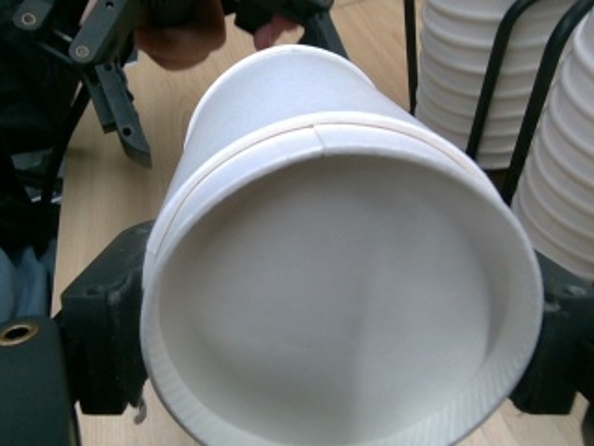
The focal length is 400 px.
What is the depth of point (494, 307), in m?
0.069
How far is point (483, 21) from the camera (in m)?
0.193
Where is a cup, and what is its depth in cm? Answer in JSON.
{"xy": [329, 307], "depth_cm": 6.8}
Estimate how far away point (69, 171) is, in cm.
37.4
